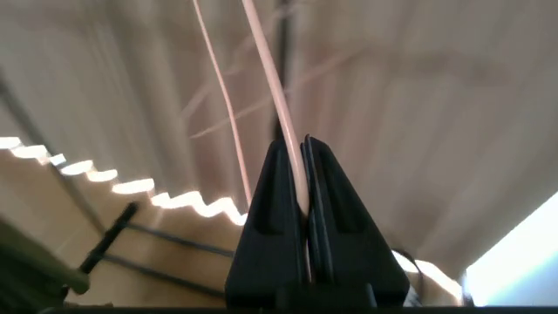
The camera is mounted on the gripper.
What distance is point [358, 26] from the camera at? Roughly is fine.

Close to 65 cm.

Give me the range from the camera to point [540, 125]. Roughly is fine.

Roughly 70 cm from the viewpoint.

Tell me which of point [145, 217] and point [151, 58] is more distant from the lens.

That would be point [145, 217].

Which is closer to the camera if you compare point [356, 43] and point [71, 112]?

It's point [356, 43].

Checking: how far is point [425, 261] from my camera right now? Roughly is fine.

Looks like 116 cm.

